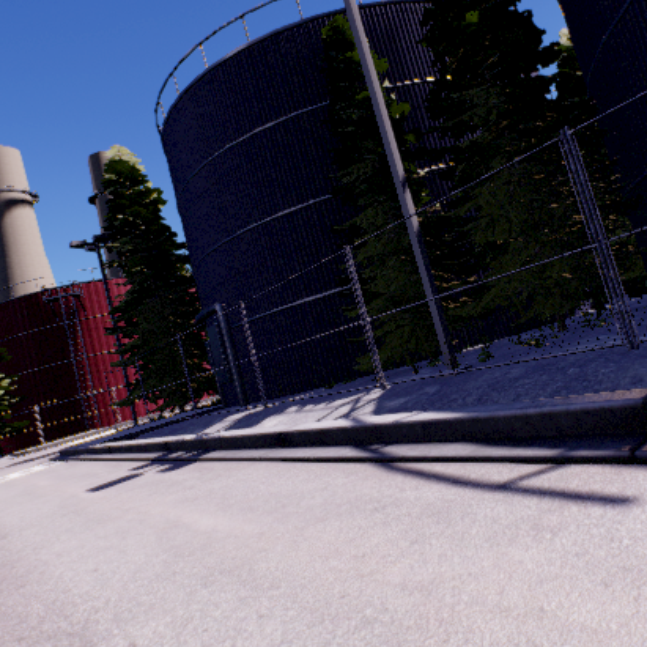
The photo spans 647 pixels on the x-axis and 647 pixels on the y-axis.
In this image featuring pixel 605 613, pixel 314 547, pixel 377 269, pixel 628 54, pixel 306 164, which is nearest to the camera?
pixel 605 613

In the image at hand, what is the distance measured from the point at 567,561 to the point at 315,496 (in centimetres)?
259

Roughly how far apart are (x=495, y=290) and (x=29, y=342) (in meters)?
43.2

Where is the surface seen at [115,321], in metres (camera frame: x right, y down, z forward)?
(-10.32, -0.22, 27.28)

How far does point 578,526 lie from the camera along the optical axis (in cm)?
240

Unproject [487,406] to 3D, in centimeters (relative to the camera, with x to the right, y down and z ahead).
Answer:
(151, 75, 450)

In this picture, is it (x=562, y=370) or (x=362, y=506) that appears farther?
(x=562, y=370)

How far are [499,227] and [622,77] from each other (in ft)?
13.6

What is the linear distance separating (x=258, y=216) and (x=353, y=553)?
629 inches

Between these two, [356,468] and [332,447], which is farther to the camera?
[332,447]

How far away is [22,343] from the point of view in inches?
1772

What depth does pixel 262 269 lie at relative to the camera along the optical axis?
59.3 feet

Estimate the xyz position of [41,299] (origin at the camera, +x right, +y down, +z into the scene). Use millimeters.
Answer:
(-22734, -2186, 44849)

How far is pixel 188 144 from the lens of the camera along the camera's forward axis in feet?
66.2

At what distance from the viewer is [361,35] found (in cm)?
1000

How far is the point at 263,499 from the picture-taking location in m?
4.90

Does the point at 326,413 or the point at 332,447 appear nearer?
the point at 332,447

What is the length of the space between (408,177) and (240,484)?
10.0 meters

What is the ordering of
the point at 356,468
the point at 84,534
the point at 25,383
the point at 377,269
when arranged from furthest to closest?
the point at 25,383
the point at 377,269
the point at 84,534
the point at 356,468

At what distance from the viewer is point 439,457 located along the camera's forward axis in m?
4.25

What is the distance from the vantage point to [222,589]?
310 centimetres

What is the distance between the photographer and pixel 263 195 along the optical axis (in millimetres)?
17736

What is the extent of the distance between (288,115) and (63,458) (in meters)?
14.3
